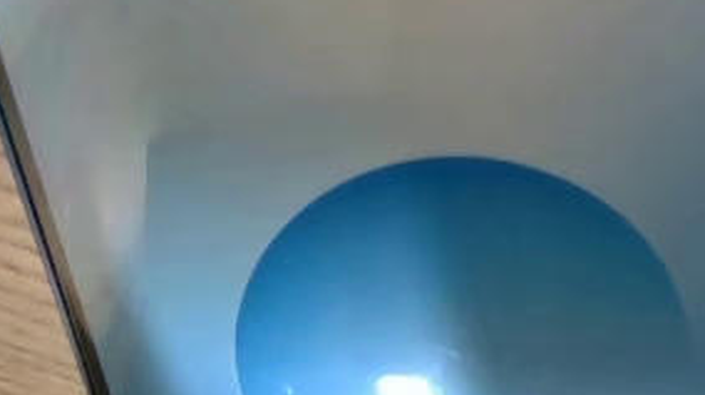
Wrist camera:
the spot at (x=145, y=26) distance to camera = 7.3 centimetres
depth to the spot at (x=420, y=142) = 7.2 centimetres
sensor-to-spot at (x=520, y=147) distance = 7.0 centimetres
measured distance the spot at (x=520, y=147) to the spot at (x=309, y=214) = 2.0 centimetres
